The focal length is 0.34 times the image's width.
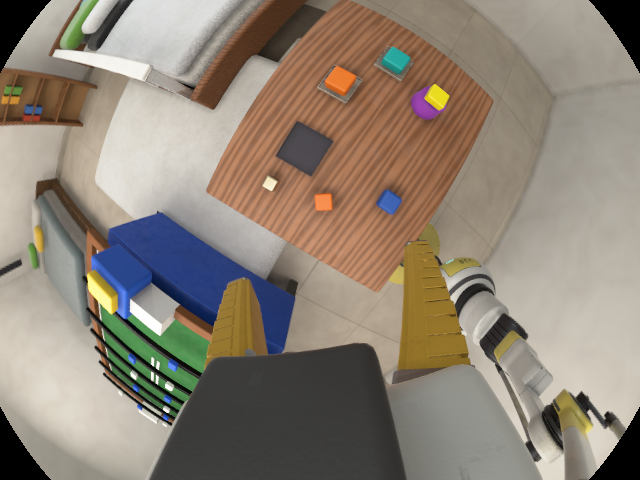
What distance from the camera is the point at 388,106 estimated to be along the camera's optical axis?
0.565 metres

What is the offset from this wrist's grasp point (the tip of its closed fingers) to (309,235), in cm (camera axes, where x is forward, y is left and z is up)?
(51.7, 4.0, 4.3)

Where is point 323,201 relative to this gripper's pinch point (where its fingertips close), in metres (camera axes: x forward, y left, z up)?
(0.457, -0.004, 0.140)

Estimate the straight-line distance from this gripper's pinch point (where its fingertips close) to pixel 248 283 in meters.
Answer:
0.062

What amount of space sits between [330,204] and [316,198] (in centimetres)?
4.4

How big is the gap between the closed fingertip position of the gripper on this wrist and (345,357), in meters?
0.138

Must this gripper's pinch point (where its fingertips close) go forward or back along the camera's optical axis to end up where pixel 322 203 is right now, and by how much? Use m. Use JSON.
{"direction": "forward", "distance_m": 0.459}

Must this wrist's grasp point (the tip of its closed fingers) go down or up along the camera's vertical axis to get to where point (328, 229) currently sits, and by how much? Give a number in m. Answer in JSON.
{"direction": "up", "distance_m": 0.061}

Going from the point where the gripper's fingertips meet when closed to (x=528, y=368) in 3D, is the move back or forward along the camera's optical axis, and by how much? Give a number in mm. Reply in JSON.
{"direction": "forward", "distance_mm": 65}

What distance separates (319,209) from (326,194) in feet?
0.159

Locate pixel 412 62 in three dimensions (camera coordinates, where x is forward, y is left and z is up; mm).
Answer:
(504, -307, 588)

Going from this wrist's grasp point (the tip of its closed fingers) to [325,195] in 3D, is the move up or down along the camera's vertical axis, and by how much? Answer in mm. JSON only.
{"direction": "up", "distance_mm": 157}

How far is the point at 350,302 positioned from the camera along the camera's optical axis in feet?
5.434

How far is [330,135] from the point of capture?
0.598m

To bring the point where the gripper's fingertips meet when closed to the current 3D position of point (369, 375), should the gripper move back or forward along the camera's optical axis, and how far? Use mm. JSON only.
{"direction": "back", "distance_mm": 142}

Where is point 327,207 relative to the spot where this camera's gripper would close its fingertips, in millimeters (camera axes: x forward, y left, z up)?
(462, -15, 123)

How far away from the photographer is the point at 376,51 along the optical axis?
507mm

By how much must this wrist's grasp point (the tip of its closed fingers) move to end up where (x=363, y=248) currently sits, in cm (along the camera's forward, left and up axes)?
(52.6, -13.4, 0.1)

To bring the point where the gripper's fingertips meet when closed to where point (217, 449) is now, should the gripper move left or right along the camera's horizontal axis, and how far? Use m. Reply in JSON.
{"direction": "left", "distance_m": 0.019}

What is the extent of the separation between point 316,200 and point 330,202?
1.62 inches
